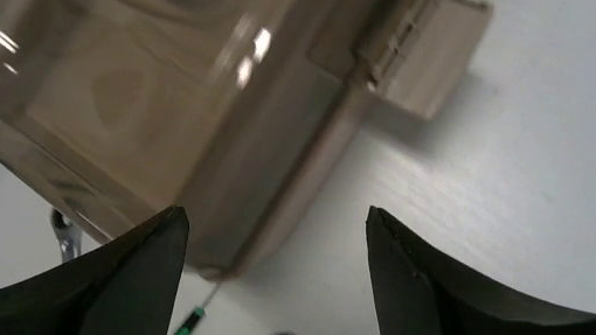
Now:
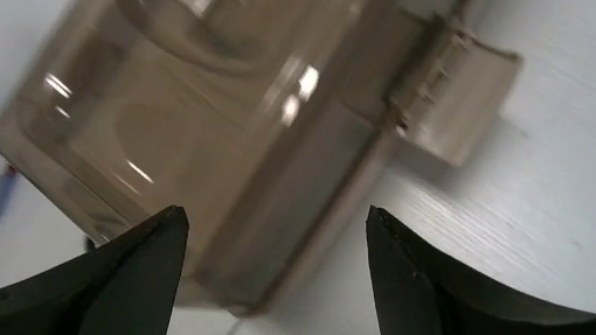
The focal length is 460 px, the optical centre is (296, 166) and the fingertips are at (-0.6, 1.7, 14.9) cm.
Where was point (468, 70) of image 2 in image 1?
[437, 22]
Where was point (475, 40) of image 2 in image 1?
out of view
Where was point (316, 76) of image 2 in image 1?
[269, 37]
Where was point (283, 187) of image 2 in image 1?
[247, 145]
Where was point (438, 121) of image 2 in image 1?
[407, 76]
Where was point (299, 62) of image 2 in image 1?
[254, 20]
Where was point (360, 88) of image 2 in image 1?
[327, 41]
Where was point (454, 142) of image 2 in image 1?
[424, 98]
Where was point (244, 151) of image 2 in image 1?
[205, 108]
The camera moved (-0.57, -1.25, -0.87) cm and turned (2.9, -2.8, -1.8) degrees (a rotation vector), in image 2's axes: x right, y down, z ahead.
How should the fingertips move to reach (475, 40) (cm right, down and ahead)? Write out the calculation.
Match in image 1: out of view, so can't triangulate
Depth by eye ≈ 32.7 cm
Right of the camera ≈ 12.9 cm
Down from the camera ≈ -9.1 cm
Offset = (right, down, depth) − fingertips = (12.9, -9.1, 32.7) − (-0.6, 1.7, 14.9) = (13.5, -10.8, 17.8) cm
Would the fingertips close on that exact spot? no
